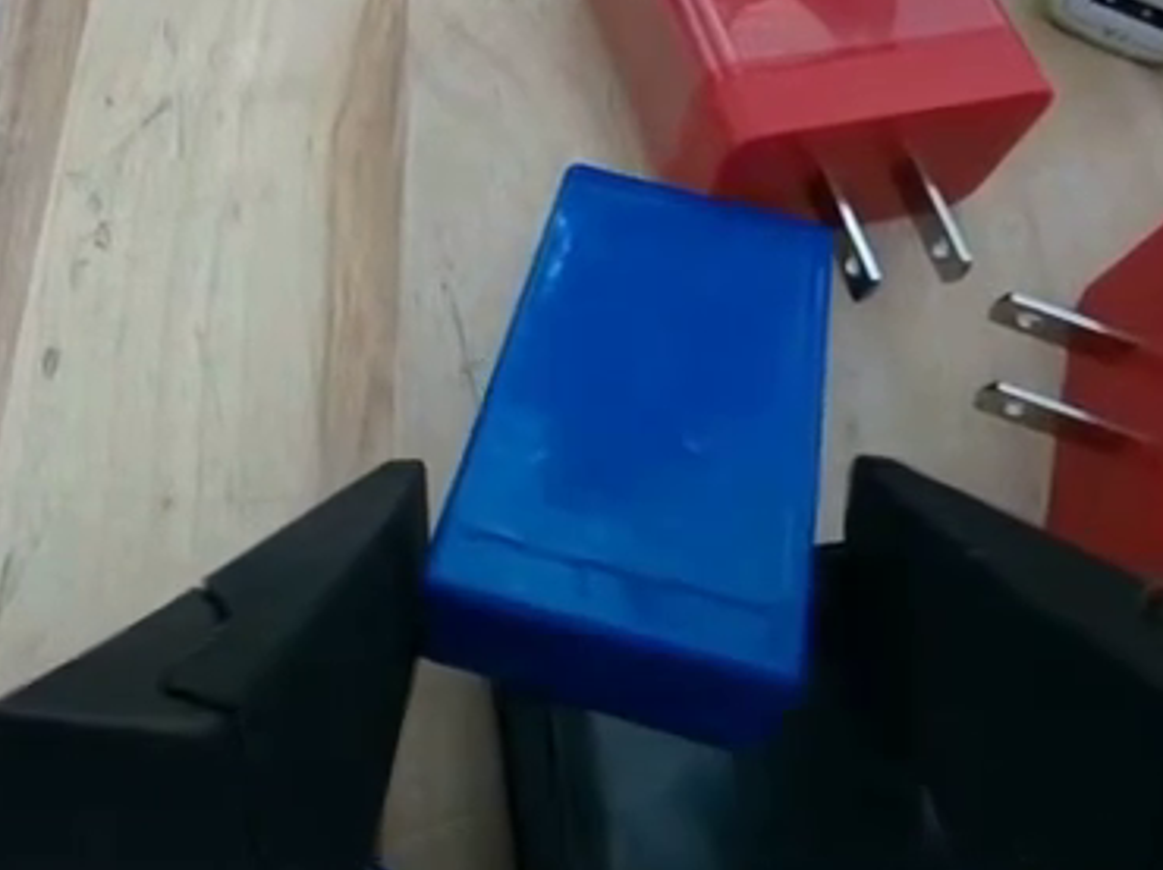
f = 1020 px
If the glossy smooth blue plastic block near <617, 566> started tipping sideways toward the shiny red plug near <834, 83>, which side of the glossy smooth blue plastic block near <617, 566>, left or right as the camera sees it, would need a brace?
Answer: Right.
Packing a shelf left to right in the order shown in the photo, does the shiny red plug go in before or after the glossy smooth blue plastic block near <617, 566>?
Answer: After.
